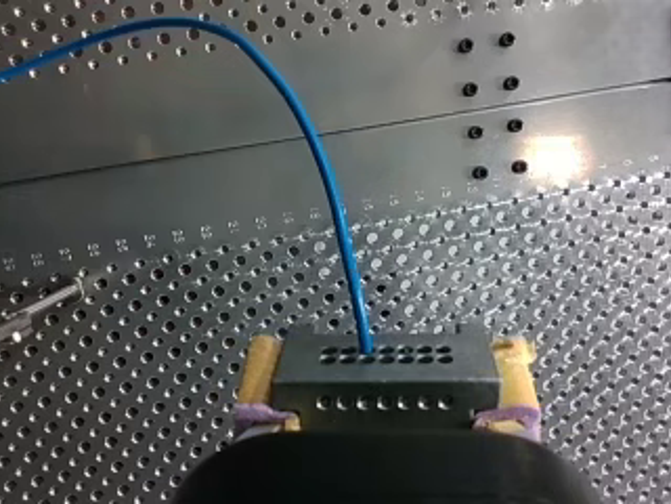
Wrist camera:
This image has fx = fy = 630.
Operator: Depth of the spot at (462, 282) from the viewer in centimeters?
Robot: 46.9 centimetres
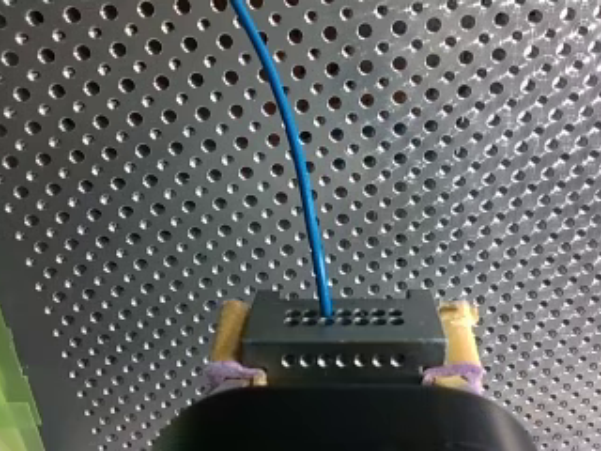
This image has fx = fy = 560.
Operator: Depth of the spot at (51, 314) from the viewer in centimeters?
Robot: 41.3 centimetres
